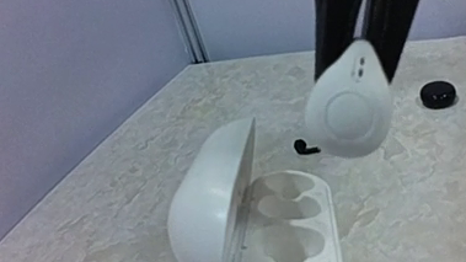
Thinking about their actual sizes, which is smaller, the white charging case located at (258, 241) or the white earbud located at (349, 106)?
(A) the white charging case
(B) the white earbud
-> (B) the white earbud
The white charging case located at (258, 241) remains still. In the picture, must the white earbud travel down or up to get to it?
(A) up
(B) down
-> (B) down
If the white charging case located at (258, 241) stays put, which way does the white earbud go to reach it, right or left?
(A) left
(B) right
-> (A) left
